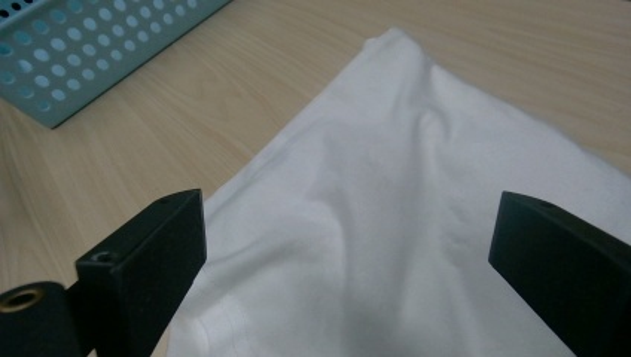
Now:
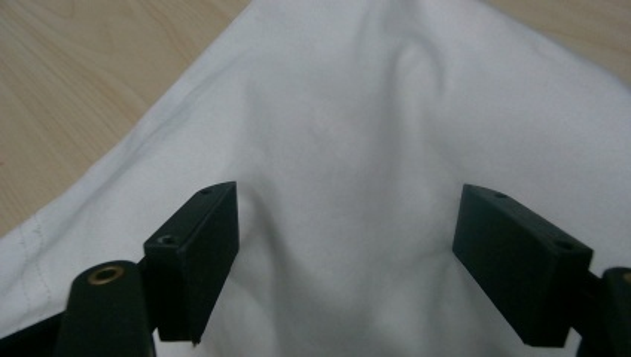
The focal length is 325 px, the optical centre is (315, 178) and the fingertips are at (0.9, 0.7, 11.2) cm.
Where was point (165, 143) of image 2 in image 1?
[273, 171]
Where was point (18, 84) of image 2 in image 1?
[167, 140]
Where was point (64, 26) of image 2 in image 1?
[196, 104]
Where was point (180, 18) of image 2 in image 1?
[273, 97]
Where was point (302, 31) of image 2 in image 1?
[359, 105]
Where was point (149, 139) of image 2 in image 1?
[260, 170]
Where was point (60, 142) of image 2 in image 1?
[194, 175]
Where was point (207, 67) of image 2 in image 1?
[297, 127]
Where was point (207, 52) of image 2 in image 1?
[296, 118]
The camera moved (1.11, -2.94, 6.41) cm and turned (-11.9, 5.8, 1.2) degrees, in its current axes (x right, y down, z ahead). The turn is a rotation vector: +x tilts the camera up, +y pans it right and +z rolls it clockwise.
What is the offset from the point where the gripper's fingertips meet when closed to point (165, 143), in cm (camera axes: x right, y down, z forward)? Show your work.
Same point in image 1: (273, 171)
Lens distortion: small
Corrected for the turn = (273, 171) rotated by (11.9, -5.8, -1.2) degrees = (236, 103)
Parallax in x = 236 - 165 = 71 px
Pixels from centre = 236 - 315 = -79 px
Depth = (focal length * move right - pixels from centre * move ahead) / parallax = (325 * 1.11 - (-79) * 6.41) / 71 = (360.75 - (-506.39)) / 71 = 867.14 / 71 = 12.2 cm
Right of the camera = (x - centre x) * depth / focal length = (165 - 315) * 12.2 / 325 = -5.6 cm
Down from the camera = (y - centre y) * depth / focal length = (143 - 178) * 12.2 / 325 = -1.3 cm
Offset = (right, down, depth) - fingertips = (-5.6, -1.3, 12.2) - (0.9, 0.7, 11.2) = (-6.5, -2.0, 1.0) cm
Between the fingers? no
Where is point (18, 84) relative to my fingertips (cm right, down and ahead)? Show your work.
Same point in image 1: (167, 140)
Lens distortion: small
Corrected for the turn = (167, 140) rotated by (11.9, -5.8, -1.2) degrees = (115, 68)
Parallax in x = 115 - 18 = 97 px
Pixels from centre = 115 - 315 = -200 px
Depth = (focal length * move right - pixels from centre * move ahead) / parallax = (325 * 1.11 - (-200) * 6.41) / 97 = (360.75 - (-1282)) / 97 = 1642.75 / 97 = 16.9 cm
Right of the camera ~ -15.6 cm
Down from the camera ~ -5.0 cm
Offset = (right, down, depth) - fingertips = (-15.6, -5.0, 16.9) - (0.9, 0.7, 11.2) = (-16.5, -5.7, 5.7) cm
Between the fingers? no
